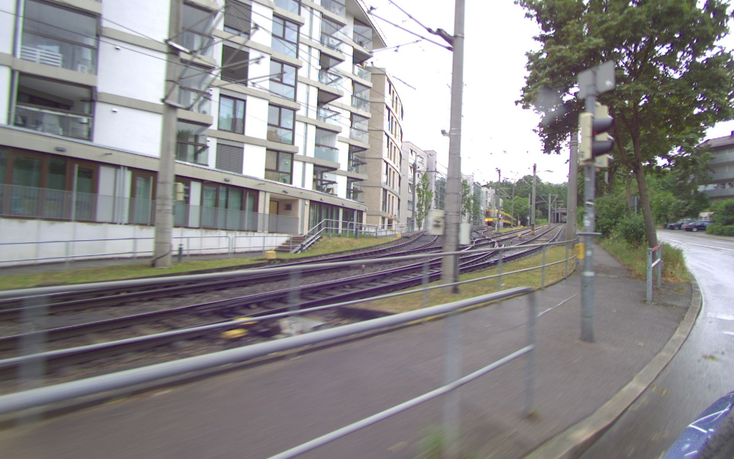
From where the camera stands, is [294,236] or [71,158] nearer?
[71,158]

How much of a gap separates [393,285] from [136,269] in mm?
8066

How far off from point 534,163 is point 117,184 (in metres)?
41.4

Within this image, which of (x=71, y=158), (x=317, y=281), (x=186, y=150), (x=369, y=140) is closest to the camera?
(x=317, y=281)

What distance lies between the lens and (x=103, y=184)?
55.8 ft

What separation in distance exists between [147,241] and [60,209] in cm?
312

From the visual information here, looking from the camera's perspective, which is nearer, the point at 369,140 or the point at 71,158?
the point at 71,158

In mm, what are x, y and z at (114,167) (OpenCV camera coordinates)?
(-10588, -2529, 17314)

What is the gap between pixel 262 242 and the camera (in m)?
21.7

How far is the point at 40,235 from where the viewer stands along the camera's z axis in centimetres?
1330

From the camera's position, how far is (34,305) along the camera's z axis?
7682mm

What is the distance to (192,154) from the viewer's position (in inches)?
915

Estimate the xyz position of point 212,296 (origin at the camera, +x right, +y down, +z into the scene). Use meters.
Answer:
(-3.49, 1.45, 9.33)

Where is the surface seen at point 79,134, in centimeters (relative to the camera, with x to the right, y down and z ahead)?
(-1262, -403, 1811)

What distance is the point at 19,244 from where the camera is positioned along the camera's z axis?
12882 millimetres

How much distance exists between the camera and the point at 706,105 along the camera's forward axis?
39.0ft

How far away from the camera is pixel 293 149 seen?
27.2 meters

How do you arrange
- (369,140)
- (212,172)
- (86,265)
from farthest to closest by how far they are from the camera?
(369,140)
(212,172)
(86,265)

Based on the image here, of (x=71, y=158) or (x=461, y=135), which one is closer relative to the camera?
(x=461, y=135)

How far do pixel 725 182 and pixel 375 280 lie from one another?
87322mm

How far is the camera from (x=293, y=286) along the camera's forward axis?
9.54m

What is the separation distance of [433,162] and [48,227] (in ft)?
218

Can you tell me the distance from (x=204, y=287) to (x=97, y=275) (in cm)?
360
